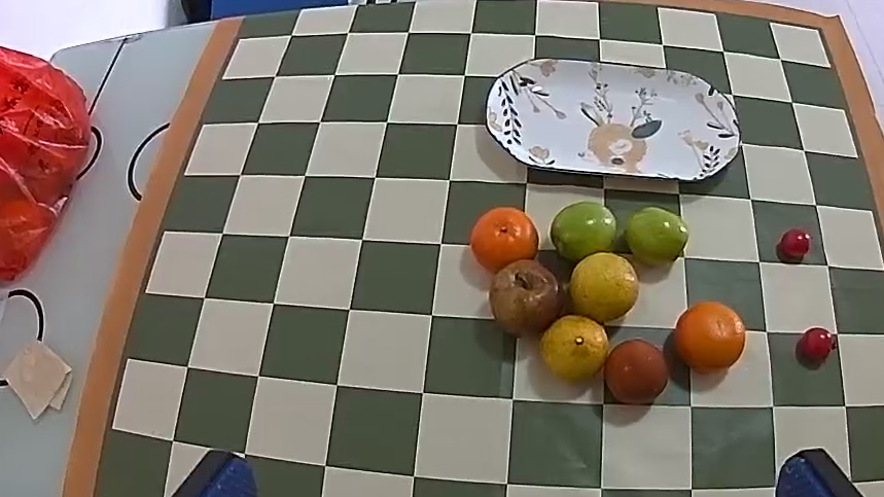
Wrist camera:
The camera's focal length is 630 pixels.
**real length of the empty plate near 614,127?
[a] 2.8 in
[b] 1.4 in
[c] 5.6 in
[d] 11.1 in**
d

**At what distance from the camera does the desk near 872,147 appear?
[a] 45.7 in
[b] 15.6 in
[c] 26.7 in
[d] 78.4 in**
c

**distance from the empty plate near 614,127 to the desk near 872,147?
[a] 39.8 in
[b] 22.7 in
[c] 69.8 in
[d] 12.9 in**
d

